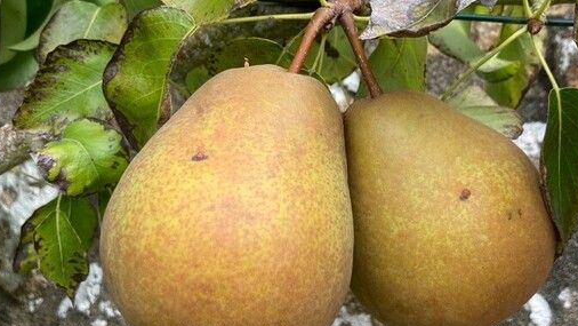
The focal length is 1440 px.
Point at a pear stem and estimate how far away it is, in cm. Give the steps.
Pixel: (360, 54)
Endpoints: (344, 12), (377, 96)
Size in pixels = √((377 − 344)² + (96 − 12)²) = 90 px
True size ≈ 2.9 cm
Depth = focal length × true size ÷ size in pixels = 1440 × 2.9 ÷ 90 = 46.4 cm
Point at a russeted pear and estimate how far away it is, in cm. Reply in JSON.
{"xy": [237, 223], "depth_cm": 41.1}
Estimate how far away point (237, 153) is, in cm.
42.4
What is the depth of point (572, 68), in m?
0.62
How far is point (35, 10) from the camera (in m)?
0.63
